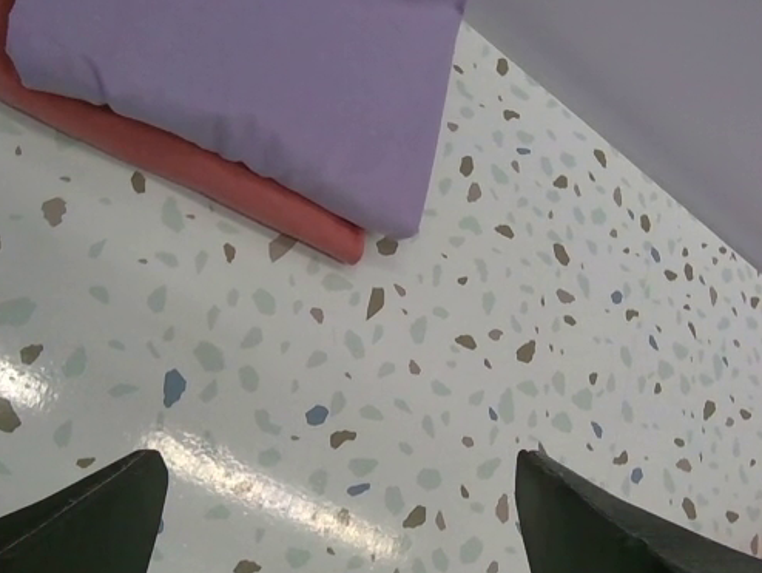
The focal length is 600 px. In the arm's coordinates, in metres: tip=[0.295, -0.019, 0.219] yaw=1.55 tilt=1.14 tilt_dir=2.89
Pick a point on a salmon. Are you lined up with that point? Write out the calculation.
Salmon: pixel (192, 166)
Going straight down, the gripper lands at: (177, 491)
Gap right in the image: about -0.012 m (as if seen from straight overhead; perspective puts the point's pixel right of the landing spot)
Gap up in the image: about 0.182 m
Image right, in the arm's axes = (cos(yaw), sin(yaw)) = (cos(1.55), sin(1.55)) = (0.021, 1.000)
Image up, in the arm's axes = (-sin(yaw), cos(yaw)) = (-1.000, 0.021)
Move = gap right * image right + gap up * image up = -0.012 * (0.021, 1.000) + 0.182 * (-1.000, 0.021) = (-0.182, -0.008) m
New position = tip + move = (0.295, -0.019) + (-0.182, -0.008) = (0.113, -0.027) m
Length of the move = sqrt((-0.182)^2 + (-0.008)^2) = 0.182 m
Lined up (within 0.02 m)? 0.182 >= 0.02, so no
